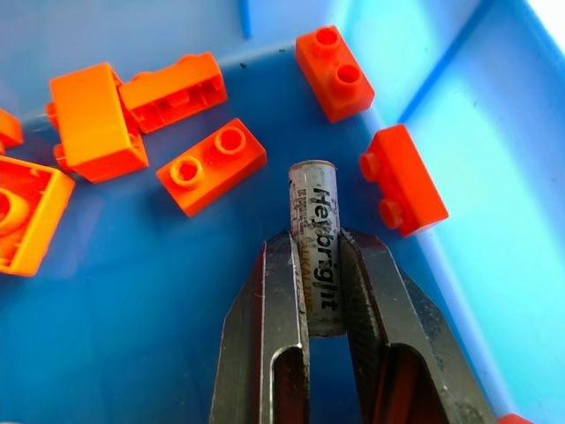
Depth reading at the batteries at pixel (316, 239)? Measure in cm. Roughly is fine.

9 cm

Determine whether the surface at (461, 340) is positioned at a distance of less than 6.6 cm from the camera. Return a boolean.

false

The batteries at pixel (316, 239) to the surface at (351, 106), how far? Measure in cm. Roughly is fine.

5 cm

